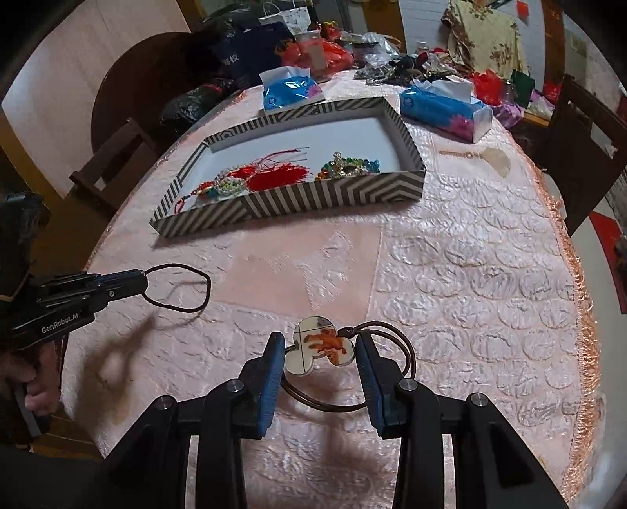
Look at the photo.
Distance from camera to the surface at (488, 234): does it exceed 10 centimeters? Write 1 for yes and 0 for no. 1
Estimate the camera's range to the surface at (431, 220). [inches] 7.9 inches.
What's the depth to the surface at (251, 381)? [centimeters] 8.2 centimeters.
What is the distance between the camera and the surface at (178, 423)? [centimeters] 6.1 centimeters.
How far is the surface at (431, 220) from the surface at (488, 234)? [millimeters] 58 millimeters.
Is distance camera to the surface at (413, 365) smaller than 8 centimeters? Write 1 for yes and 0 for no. 0
